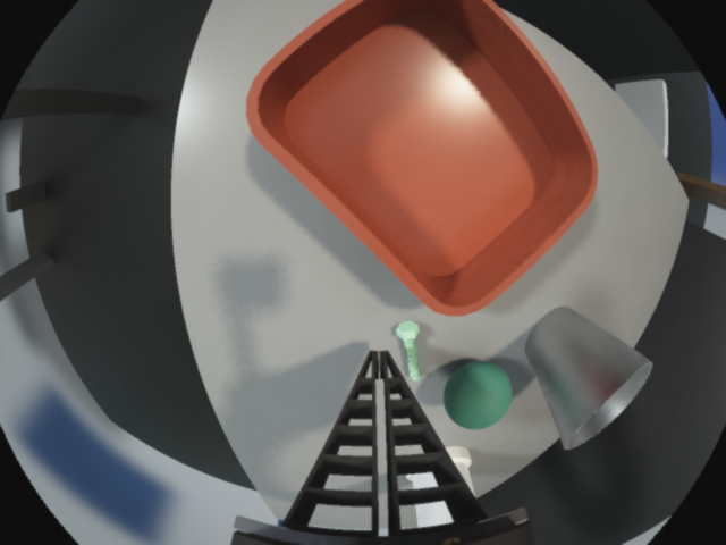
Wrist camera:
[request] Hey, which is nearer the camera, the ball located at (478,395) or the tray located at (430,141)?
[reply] the tray
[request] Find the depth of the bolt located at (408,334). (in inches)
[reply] 5.7 in or so.
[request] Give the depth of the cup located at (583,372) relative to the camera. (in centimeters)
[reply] That's 9.7 cm.
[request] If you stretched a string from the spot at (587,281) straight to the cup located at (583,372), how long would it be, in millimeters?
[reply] Looks like 91 mm.
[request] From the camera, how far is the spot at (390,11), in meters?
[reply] About 0.071 m from the camera.
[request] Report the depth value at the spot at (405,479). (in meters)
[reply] I'd say 0.285 m.
